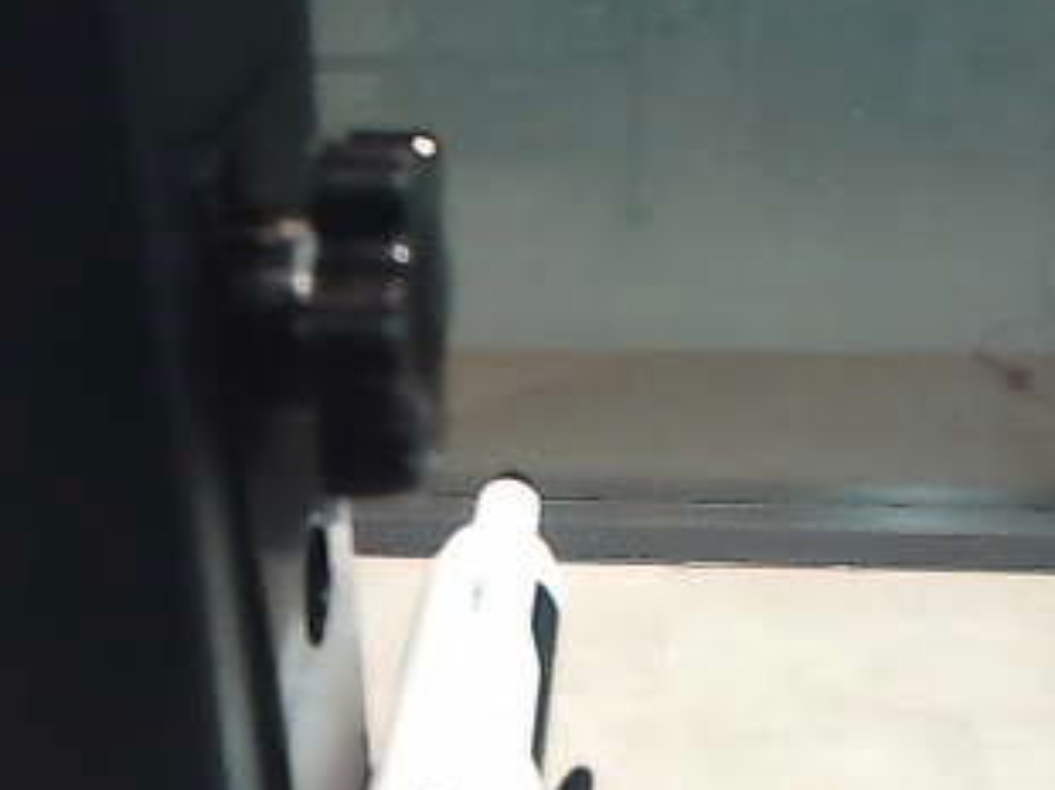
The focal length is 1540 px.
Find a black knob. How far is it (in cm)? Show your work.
Position in the image: (345, 284)
Edge pixels: (339, 141), (355, 495)
Apparent size = sqrt((355 - 339)**2 + (495 - 141)**2) = 354 px
Actual size ~ 2.1 cm
Distance = focal length * actual size / apparent size = 1540 * 2.1 / 354 = 9.1 cm
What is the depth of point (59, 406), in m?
0.080
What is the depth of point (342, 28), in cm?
159.5
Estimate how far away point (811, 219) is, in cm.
163.1
